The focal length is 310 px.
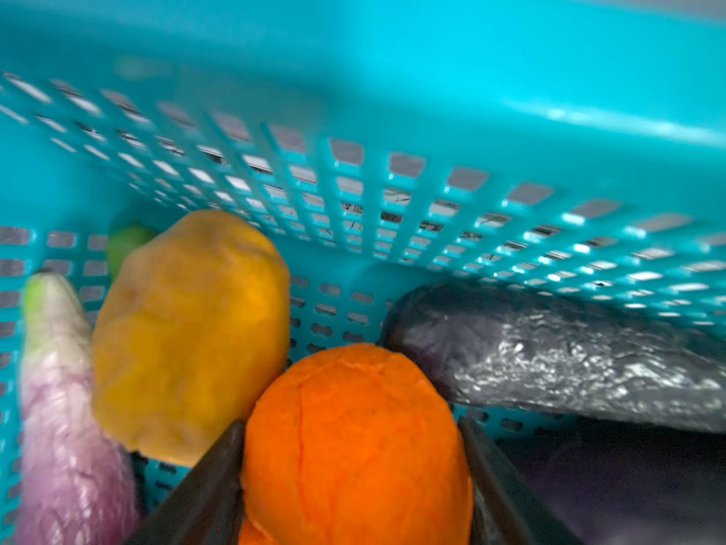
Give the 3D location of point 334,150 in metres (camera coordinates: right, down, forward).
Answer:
(-0.005, -0.022, 0.057)

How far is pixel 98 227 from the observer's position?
4.71 inches

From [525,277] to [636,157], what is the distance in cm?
6.5

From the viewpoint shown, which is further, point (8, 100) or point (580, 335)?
point (580, 335)

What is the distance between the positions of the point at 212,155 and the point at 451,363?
0.290 feet

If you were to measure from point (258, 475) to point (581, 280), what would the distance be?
0.10m

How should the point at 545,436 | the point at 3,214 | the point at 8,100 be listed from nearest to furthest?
1. the point at 8,100
2. the point at 3,214
3. the point at 545,436

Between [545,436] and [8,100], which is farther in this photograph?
[545,436]

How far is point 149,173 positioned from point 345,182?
67 mm

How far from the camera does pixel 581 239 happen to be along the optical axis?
0.214 feet

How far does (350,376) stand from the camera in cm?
8.4

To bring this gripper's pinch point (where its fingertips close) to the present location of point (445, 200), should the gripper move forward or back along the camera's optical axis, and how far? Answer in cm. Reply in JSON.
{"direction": "back", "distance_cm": 3.3}

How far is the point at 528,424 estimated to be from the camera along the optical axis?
139mm

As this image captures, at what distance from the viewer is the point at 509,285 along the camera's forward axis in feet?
0.37

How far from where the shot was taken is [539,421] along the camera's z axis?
0.14 m

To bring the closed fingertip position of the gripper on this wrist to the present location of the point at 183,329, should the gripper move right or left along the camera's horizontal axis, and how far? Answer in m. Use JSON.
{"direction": "left", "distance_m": 0.048}

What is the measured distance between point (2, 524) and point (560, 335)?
0.21 metres

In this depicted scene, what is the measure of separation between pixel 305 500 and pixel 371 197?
0.213 feet

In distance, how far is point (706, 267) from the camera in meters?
0.07

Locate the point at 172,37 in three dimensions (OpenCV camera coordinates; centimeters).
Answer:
(-2.5, -2.9, 3.8)

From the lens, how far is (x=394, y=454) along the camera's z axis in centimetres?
7.3

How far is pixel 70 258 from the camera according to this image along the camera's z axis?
114mm

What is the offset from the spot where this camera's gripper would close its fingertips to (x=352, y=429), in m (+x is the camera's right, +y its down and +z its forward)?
(0.002, -0.012, -0.021)

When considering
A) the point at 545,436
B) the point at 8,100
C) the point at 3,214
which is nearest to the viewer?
the point at 8,100

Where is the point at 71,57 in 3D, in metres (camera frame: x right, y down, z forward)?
(-0.044, -0.030, 0.043)

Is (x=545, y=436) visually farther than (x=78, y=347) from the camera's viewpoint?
Yes

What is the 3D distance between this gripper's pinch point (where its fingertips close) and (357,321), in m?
0.05
